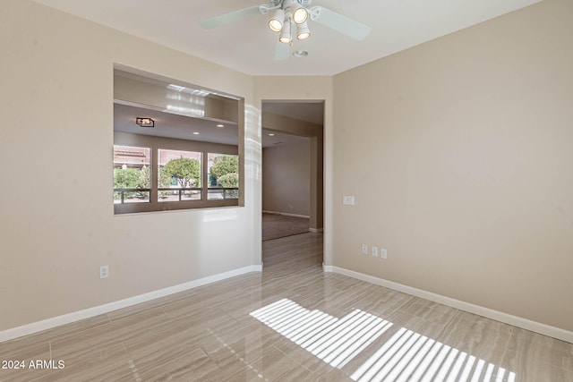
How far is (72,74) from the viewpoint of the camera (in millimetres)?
2381

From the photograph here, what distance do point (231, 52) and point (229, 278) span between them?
112 inches

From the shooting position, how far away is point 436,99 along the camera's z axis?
2756 millimetres

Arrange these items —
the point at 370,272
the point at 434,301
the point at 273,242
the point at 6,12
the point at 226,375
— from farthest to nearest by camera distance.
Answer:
the point at 273,242 > the point at 370,272 > the point at 434,301 > the point at 6,12 > the point at 226,375

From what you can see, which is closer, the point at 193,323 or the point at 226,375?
the point at 226,375

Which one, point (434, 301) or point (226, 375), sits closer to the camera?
point (226, 375)

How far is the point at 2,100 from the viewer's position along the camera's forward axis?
2.07 metres

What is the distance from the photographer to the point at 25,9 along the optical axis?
7.09ft

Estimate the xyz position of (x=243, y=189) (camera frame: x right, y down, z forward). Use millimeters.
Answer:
(-606, -26, 3699)

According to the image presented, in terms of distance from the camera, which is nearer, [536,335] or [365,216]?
[536,335]

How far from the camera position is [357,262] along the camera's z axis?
3490 mm

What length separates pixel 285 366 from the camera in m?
1.80

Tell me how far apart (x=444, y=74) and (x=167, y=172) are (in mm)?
8325

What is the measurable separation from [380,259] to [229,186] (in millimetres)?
7994

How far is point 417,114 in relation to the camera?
290 cm

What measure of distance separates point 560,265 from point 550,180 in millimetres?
696

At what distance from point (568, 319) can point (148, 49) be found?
182 inches

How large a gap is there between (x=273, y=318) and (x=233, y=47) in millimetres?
2907

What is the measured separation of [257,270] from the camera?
3.78 meters

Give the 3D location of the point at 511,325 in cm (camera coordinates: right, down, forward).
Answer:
(201, 120, 232)

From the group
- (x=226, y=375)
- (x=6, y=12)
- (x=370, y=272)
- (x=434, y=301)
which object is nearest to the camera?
(x=226, y=375)

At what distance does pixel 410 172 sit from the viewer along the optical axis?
296 cm

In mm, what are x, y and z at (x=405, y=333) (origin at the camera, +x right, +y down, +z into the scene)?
(1002, 1202, 2193)
